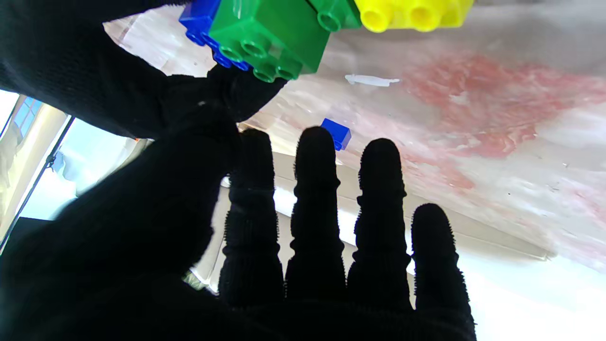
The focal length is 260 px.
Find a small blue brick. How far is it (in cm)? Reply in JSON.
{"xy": [339, 131], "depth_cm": 30.0}
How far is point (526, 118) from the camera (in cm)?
13.0
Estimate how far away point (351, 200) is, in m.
0.500
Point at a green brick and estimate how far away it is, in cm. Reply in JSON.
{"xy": [268, 32], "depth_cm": 8.4}
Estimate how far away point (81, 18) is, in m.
0.103
